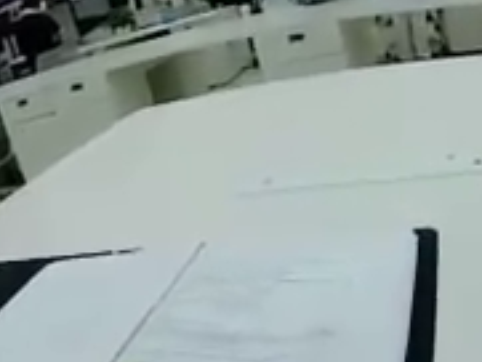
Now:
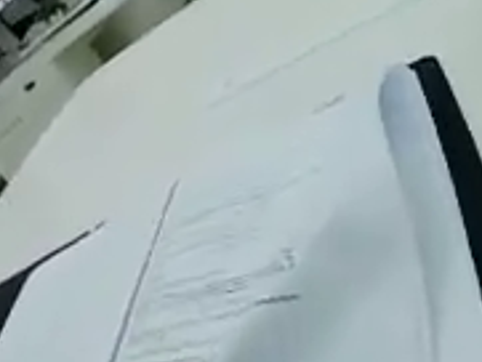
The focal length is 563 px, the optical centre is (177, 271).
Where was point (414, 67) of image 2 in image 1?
[417, 233]
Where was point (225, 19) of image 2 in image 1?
[278, 116]
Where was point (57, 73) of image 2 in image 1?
[106, 86]
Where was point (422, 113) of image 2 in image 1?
[409, 272]
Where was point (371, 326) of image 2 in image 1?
out of view
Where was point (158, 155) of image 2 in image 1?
[191, 214]
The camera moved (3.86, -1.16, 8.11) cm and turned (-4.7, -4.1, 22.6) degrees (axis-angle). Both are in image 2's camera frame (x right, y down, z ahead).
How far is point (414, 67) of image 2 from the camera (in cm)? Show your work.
Same point in image 1: (417, 233)
Lens distortion: too large to triangulate
Depth by eye ≈ 31.0 cm
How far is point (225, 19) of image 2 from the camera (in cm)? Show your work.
Same point in image 1: (278, 116)
Lens distortion: too large to triangulate
Depth by eye ≈ 72.2 cm
